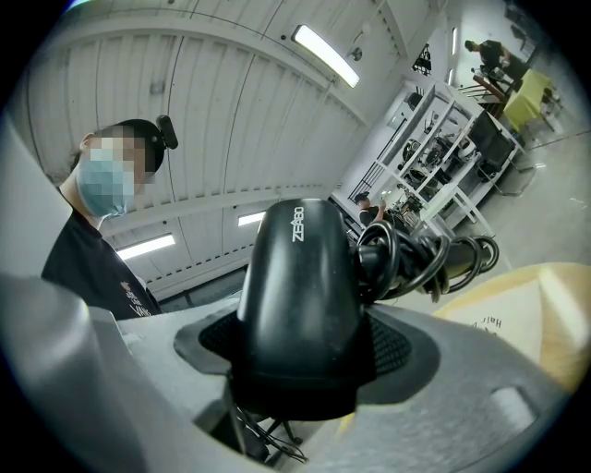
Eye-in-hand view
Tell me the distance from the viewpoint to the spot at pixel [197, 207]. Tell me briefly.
About 1.77 m.
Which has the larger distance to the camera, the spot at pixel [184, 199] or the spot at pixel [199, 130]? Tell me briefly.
The spot at pixel [184, 199] is further away.
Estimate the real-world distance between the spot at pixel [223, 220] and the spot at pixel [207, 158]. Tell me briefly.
Somewhere around 1.31 m.
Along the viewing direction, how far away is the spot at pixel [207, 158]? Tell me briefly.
It's roughly 1.50 m from the lens.
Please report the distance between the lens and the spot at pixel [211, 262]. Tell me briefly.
Around 3.21 m.
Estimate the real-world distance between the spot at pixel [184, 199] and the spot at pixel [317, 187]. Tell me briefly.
Roughly 3.02 m in a straight line.
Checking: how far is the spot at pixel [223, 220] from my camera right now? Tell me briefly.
Around 2.55 m.
